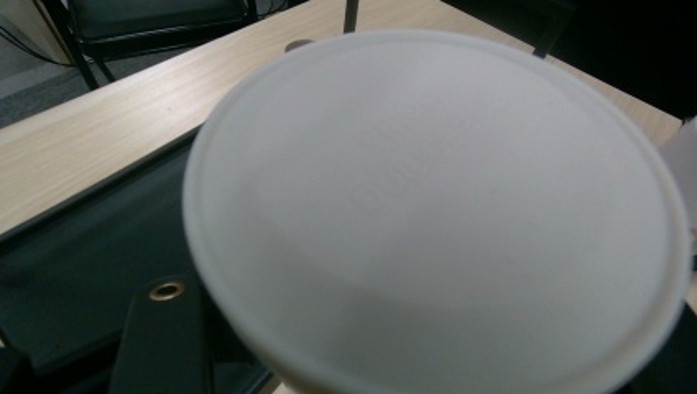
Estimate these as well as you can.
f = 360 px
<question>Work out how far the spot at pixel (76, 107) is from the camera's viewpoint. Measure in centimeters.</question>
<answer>about 34.2cm</answer>
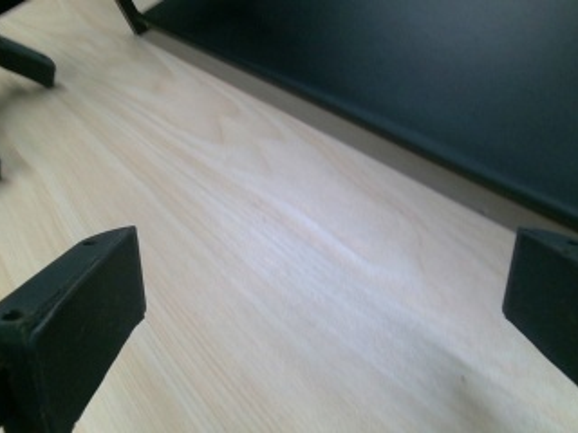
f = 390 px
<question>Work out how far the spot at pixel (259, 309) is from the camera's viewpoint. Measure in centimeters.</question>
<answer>about 16.6cm</answer>
